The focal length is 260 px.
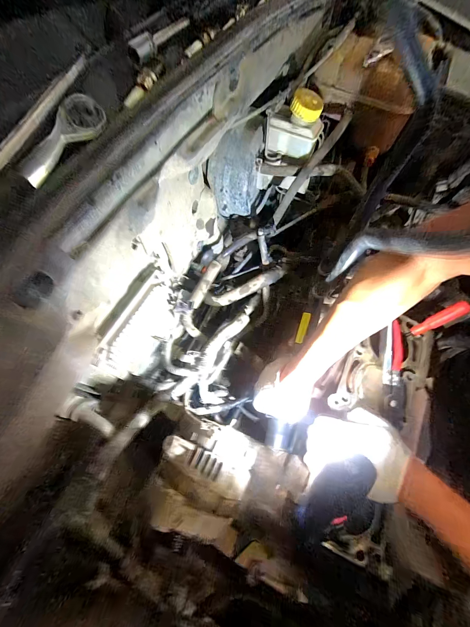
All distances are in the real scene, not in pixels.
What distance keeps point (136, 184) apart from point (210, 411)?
1.370 ft

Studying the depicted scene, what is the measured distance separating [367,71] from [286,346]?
1.782 ft

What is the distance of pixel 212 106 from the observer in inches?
12.70

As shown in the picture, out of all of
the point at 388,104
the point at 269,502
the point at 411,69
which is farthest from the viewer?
the point at 411,69

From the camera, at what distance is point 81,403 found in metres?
0.37

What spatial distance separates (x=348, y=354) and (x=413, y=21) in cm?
71.5

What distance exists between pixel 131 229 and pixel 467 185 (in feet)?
2.05

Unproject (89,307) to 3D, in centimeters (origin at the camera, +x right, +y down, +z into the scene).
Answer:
(-18.7, -0.8, 32.9)

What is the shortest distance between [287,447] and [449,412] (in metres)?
0.33

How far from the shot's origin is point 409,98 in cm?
44.8

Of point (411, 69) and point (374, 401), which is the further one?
point (411, 69)

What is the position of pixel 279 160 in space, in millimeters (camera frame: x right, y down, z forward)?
(84, -292, 490)

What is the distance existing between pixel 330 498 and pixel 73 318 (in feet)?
1.45

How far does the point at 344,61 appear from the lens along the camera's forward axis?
1.443ft

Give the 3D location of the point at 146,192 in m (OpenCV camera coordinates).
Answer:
(-0.091, -0.124, 0.263)

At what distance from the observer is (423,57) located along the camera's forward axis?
597mm

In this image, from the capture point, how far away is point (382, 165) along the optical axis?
534 millimetres

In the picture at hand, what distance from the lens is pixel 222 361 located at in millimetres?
605

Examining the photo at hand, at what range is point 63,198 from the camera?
7.37 inches

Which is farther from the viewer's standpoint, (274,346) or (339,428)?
(274,346)

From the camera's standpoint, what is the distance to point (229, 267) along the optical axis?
31.64 inches

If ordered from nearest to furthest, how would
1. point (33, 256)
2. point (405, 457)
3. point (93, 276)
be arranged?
point (33, 256), point (93, 276), point (405, 457)

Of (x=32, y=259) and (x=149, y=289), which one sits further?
(x=149, y=289)
